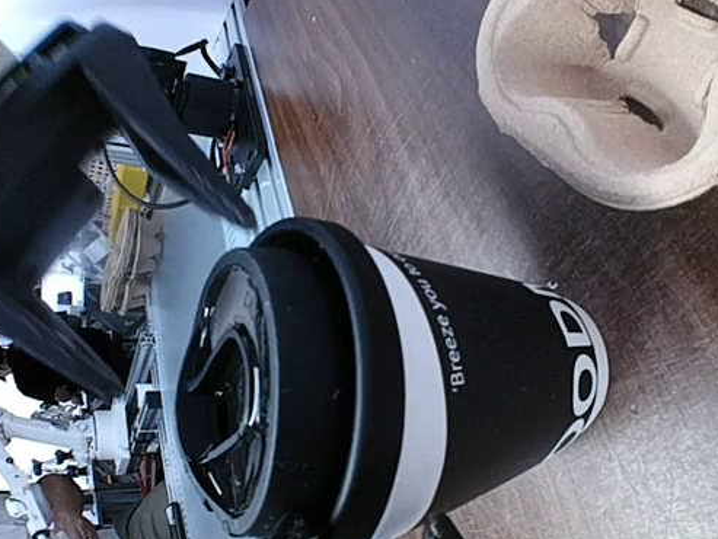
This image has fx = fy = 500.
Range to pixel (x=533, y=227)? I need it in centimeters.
19.2 centimeters
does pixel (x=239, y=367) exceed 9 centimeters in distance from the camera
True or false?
True
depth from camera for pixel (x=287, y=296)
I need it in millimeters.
97 millimeters
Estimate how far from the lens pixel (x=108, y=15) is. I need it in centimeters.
56.3 centimeters
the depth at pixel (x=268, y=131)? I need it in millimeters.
433 millimeters
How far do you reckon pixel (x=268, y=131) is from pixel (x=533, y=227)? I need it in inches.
12.0 inches
